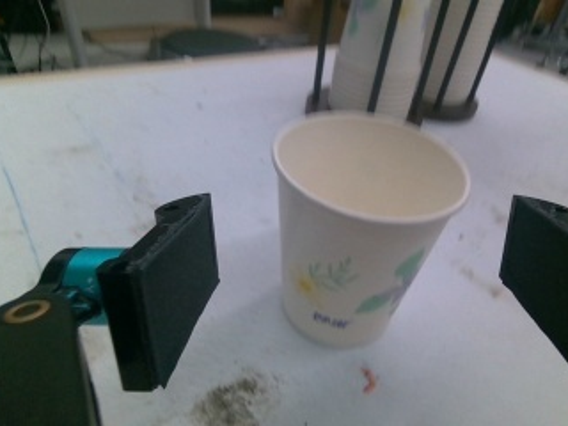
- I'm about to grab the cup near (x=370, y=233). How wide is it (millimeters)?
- Just about 58 millimeters.
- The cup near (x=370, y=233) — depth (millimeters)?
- 119 millimeters.
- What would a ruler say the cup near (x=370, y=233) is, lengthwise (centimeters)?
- About 9.4 centimeters.
